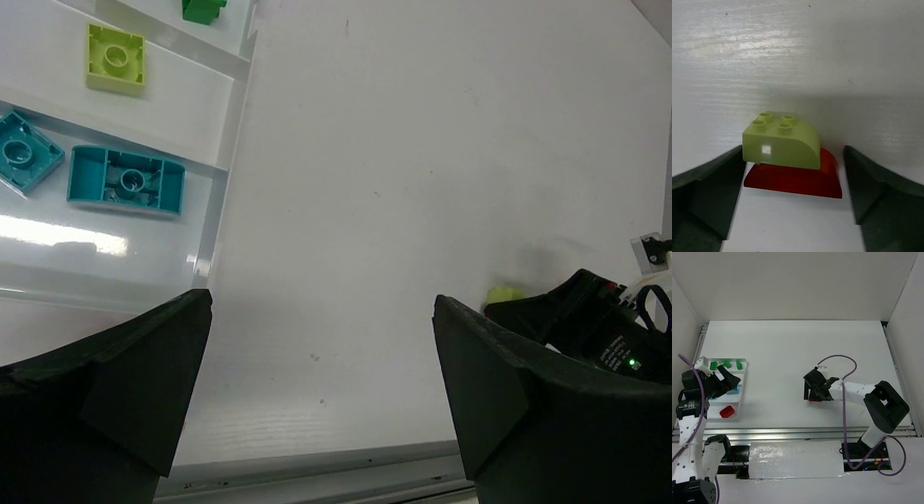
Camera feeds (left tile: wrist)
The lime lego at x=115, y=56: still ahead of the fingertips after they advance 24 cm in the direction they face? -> No.
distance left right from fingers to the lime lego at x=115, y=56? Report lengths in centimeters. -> Left 13.2 cm.
